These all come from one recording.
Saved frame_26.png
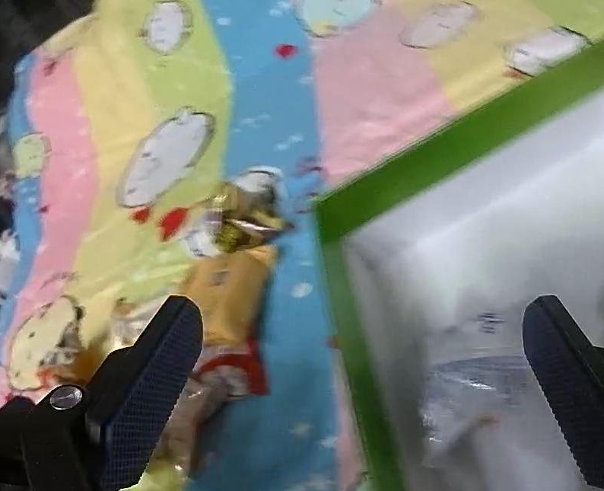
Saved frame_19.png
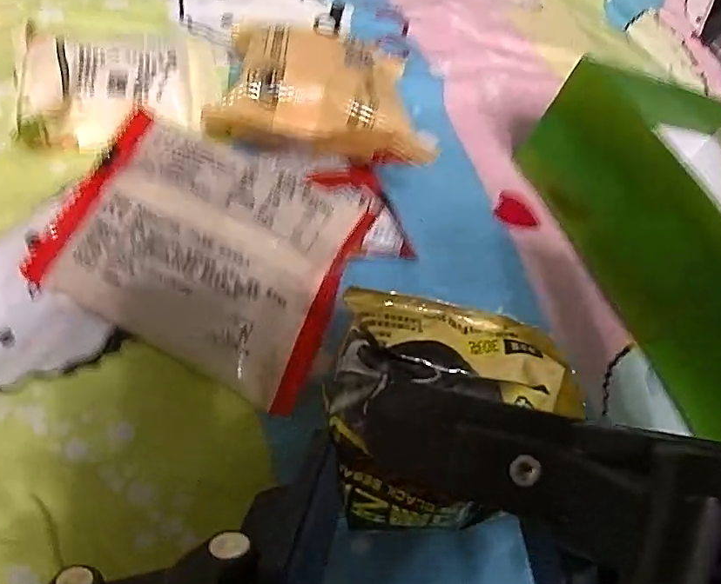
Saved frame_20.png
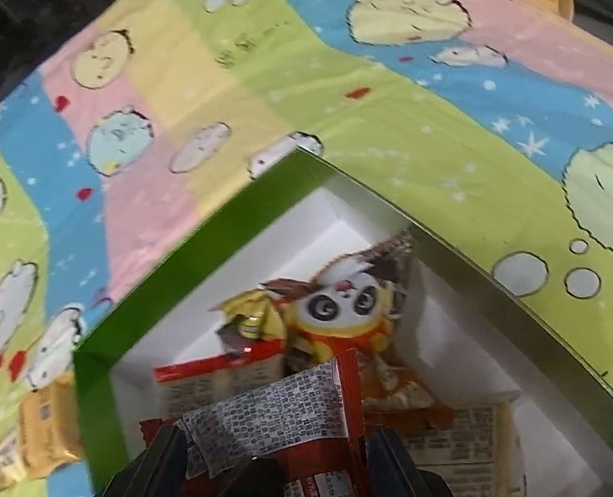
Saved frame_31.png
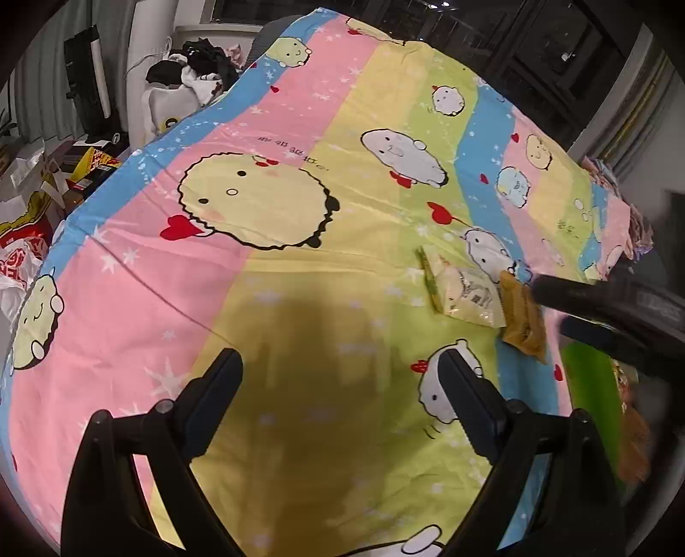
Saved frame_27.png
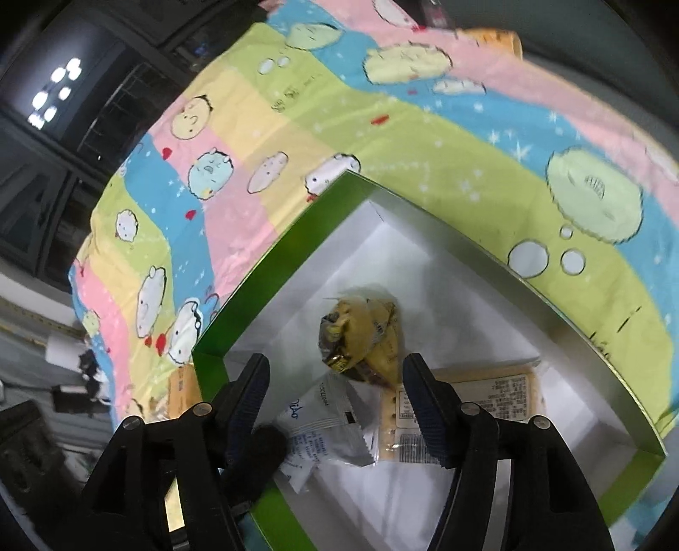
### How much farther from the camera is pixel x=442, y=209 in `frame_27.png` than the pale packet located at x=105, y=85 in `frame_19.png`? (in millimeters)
35mm

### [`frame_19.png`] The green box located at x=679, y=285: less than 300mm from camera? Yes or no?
yes

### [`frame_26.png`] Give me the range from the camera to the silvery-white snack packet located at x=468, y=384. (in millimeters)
174mm

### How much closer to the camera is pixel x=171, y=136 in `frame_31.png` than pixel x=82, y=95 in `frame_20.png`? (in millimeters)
298mm

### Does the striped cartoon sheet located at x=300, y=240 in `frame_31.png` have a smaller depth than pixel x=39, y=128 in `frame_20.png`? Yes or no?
yes

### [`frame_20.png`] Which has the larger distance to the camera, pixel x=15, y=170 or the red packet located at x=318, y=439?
pixel x=15, y=170

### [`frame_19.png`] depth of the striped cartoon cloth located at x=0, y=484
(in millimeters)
108mm

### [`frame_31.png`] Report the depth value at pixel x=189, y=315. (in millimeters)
137mm

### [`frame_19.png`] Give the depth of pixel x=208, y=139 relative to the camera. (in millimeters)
166mm

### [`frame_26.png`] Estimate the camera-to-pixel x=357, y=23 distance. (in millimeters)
518mm

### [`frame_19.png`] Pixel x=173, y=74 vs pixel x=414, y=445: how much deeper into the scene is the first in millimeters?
100mm

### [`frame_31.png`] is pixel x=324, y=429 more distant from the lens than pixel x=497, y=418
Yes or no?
yes

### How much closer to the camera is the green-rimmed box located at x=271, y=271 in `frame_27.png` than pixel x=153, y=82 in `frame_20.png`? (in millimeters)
321mm

